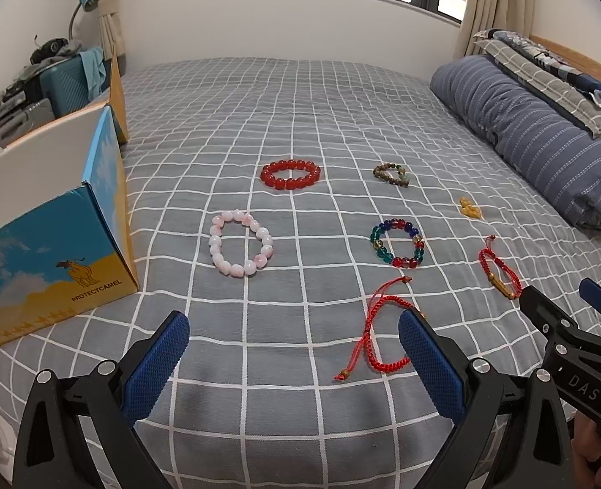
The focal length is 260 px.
the bed located at (253, 451) depth estimate = 11.9 cm.
the surface at (96, 228) z distance from camera = 13.8 cm.
distance from camera to the surface at (391, 447) = 12.2 cm.
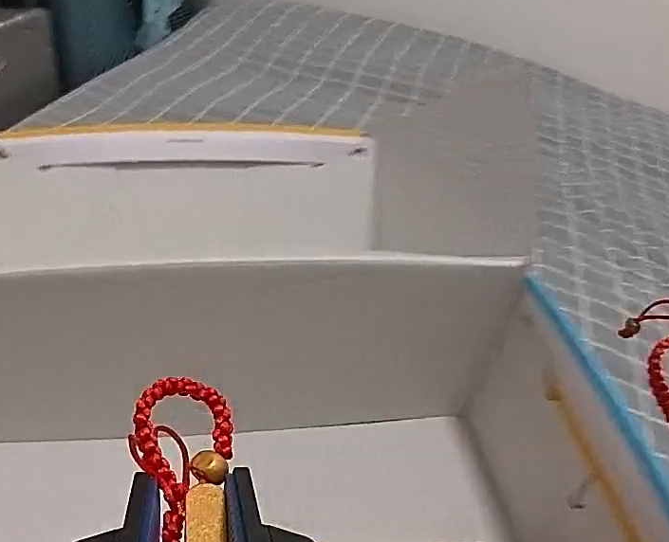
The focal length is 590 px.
the open white box located at (193, 320) depth estimate = 26.7 cm.
the surface at (522, 493) z distance from camera = 29.8 cm.
distance from camera to the surface at (479, 358) = 33.8 cm.
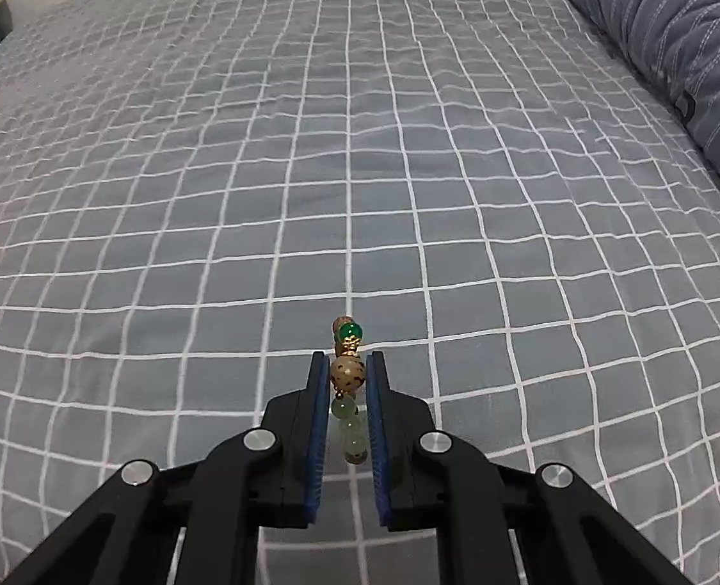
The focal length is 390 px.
the surface at (339, 55) depth estimate = 43.2 cm.
the surface at (36, 378) z distance from camera = 20.5 cm.
distance from camera to the surface at (545, 326) = 23.1 cm.
